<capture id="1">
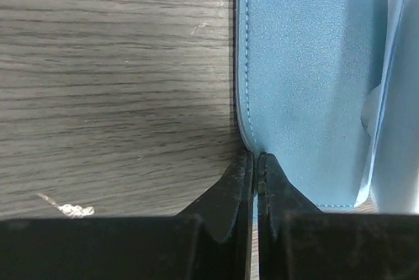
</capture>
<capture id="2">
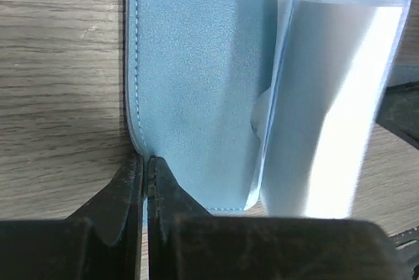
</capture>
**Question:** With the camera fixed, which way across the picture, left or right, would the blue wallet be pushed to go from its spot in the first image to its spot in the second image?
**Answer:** left

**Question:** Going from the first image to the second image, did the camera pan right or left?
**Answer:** right

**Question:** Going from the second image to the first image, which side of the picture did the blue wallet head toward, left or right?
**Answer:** right

